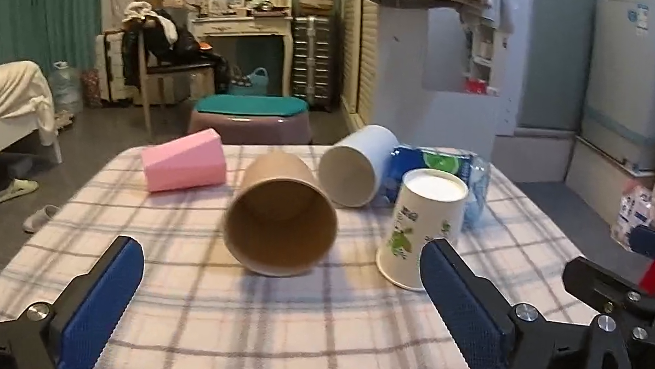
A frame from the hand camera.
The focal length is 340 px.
Q: At which pixel can you see a brown paper cup, and how far away, in m?
A: column 280, row 213, 0.328 metres
Q: What's the camera depth reading for the blue plastic bottle located at column 479, row 193?
A: 0.301 metres
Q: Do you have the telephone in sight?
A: no
Q: Point to a white cup, then give the depth in m.
A: column 357, row 164, 0.348 metres
